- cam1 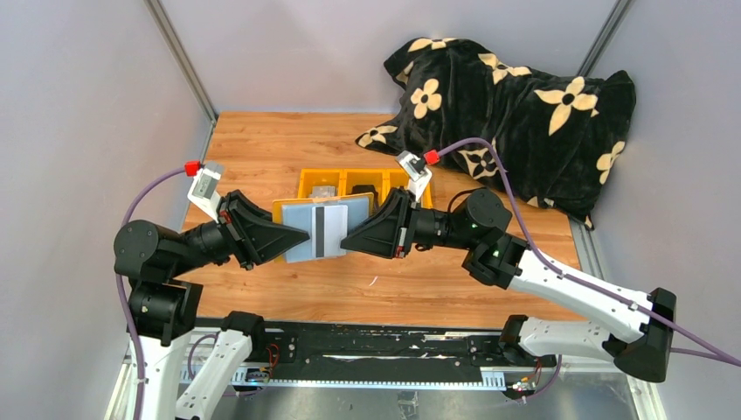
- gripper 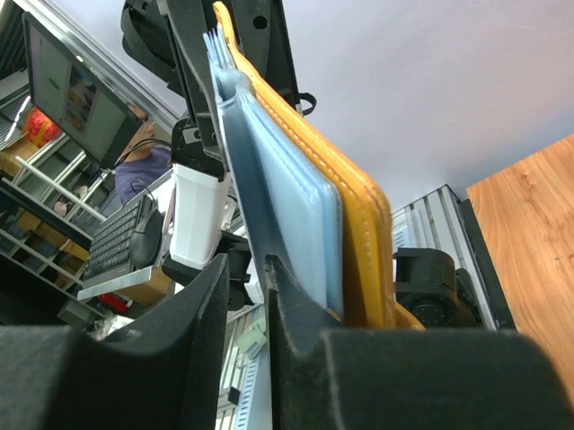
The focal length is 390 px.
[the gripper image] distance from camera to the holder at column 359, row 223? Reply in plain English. I'd say 3.1 inches.
